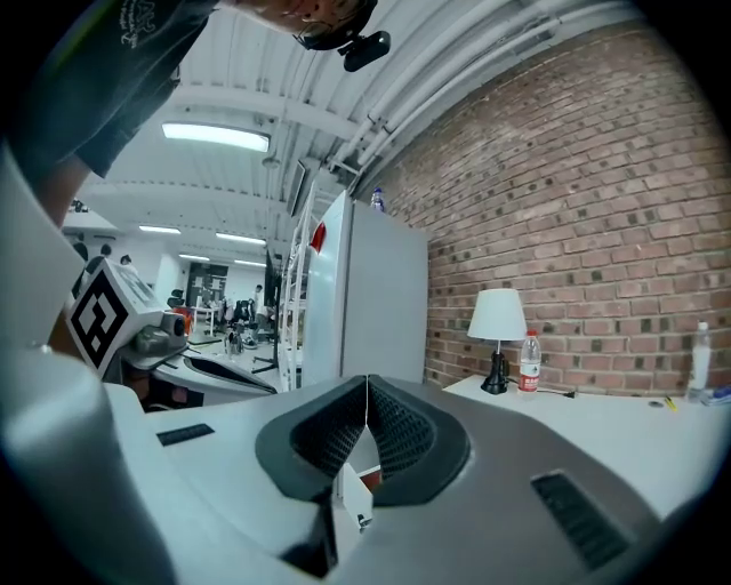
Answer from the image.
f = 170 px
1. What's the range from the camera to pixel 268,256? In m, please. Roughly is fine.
About 1.99 m.
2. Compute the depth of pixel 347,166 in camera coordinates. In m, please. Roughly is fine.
About 1.64 m.
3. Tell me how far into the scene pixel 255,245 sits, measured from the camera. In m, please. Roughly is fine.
About 3.88 m.
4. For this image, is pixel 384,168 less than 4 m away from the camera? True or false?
True.
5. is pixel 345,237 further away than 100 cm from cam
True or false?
False.
